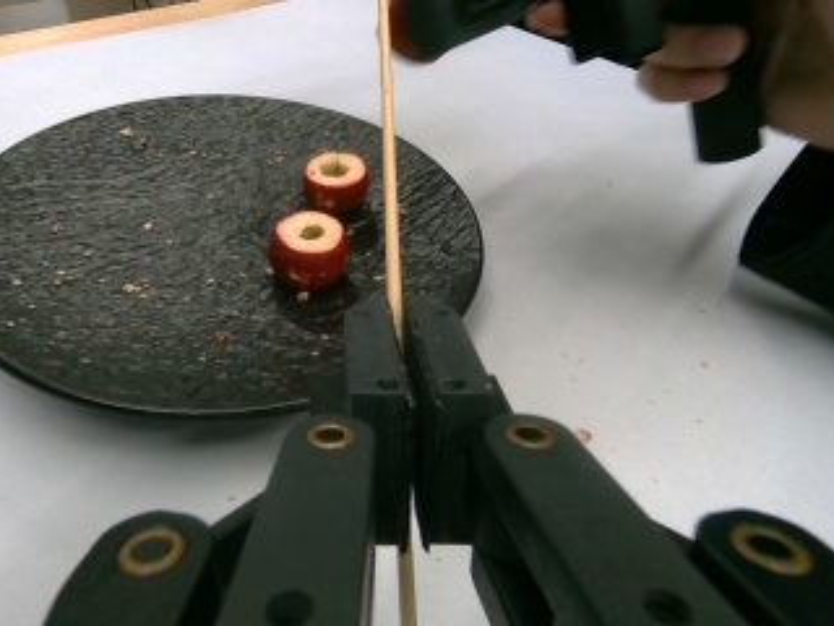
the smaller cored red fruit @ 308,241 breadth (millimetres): 29
